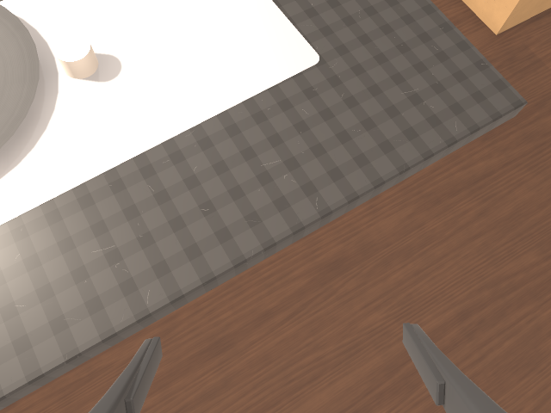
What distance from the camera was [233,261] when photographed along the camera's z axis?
41.2 cm

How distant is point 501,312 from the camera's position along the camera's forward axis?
123.4 centimetres

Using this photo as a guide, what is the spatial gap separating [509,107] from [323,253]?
0.825m

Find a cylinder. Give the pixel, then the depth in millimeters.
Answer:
[76, 56], 459 millimeters

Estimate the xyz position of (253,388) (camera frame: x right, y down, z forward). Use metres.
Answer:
(-0.053, 0.443, 1.131)

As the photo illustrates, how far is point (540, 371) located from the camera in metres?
1.179

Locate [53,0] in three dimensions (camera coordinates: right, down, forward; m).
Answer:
(-0.248, -0.231, 0.520)

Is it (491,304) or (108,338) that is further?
(491,304)

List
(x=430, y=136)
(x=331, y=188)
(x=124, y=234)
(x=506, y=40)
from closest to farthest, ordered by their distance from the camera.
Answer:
(x=124, y=234), (x=331, y=188), (x=430, y=136), (x=506, y=40)

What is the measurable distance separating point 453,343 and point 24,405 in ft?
3.475

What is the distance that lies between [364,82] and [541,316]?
1.048 meters

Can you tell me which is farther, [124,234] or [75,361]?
[124,234]

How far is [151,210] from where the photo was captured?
42.7cm

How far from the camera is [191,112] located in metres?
0.471

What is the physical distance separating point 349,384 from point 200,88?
0.907m

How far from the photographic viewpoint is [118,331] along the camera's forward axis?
15.13 inches

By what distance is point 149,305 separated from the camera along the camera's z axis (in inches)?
15.50

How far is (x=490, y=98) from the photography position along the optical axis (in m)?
0.496
